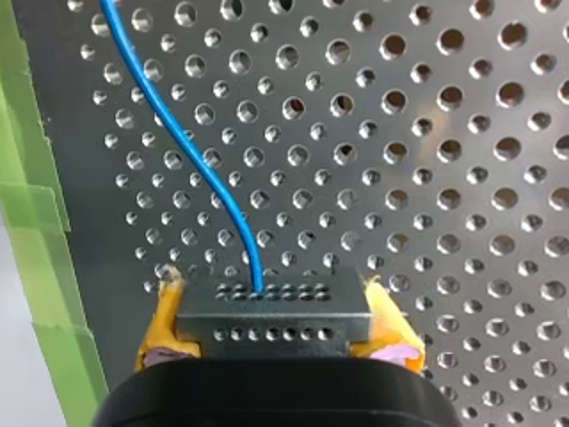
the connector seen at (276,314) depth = 11.1 cm
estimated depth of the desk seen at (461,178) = 21.3 cm
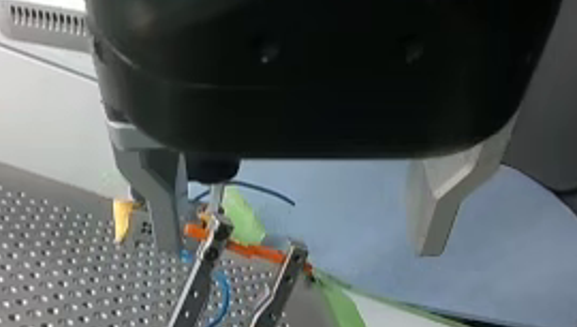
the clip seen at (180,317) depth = 18.8 cm
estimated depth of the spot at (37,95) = 104.8 cm
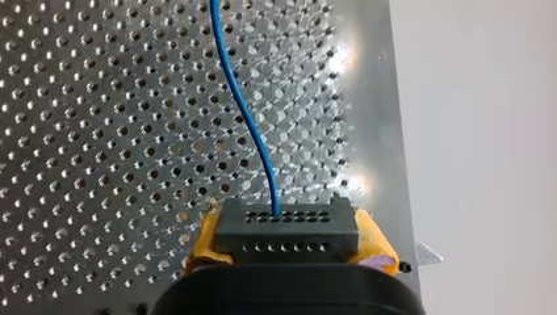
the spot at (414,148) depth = 38.9 cm
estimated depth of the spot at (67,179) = 33.8 cm
